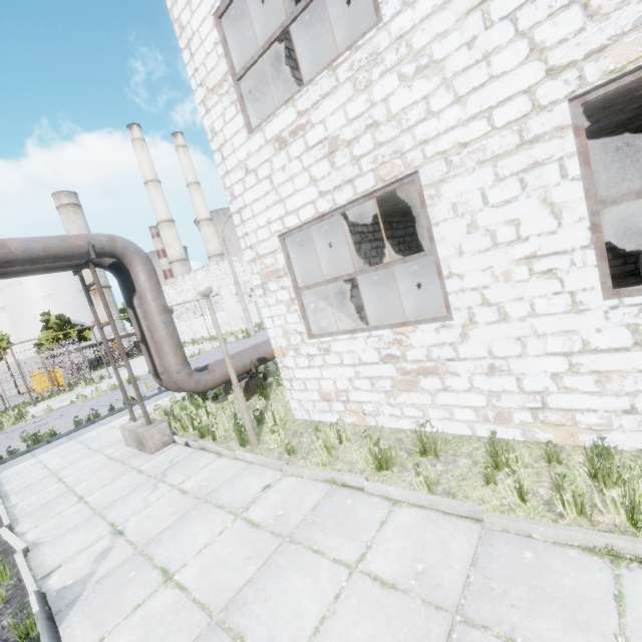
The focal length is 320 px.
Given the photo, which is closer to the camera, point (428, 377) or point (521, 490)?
point (521, 490)

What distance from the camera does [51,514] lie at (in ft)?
20.2

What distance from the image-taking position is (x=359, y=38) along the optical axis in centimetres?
434

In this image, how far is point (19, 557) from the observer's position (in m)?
4.79

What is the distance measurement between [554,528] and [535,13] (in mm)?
4963

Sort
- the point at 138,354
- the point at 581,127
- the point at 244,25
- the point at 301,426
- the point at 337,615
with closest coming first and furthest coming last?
1. the point at 337,615
2. the point at 581,127
3. the point at 301,426
4. the point at 244,25
5. the point at 138,354

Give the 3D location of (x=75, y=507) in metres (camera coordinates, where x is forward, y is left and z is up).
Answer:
(6.16, 4.70, -3.57)

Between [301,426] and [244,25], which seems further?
[244,25]

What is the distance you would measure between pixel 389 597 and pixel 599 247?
13.2ft

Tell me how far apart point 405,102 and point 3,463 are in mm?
15081

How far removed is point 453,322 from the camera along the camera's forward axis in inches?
179

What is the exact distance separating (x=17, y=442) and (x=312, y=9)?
18.8 metres

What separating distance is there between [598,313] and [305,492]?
4.30 m

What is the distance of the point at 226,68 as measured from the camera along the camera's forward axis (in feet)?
19.2

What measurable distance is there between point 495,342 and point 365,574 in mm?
3107

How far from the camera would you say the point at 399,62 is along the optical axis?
409cm

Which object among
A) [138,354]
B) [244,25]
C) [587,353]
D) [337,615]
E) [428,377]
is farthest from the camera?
[138,354]

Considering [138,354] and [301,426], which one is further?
[138,354]

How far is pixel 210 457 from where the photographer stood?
6605 mm

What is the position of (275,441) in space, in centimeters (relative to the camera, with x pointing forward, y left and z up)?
(627, 89, -236)

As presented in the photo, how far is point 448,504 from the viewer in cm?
350

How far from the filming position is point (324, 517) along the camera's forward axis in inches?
159

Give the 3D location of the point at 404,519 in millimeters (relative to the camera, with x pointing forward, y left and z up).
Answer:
(3648, -952, -2252)
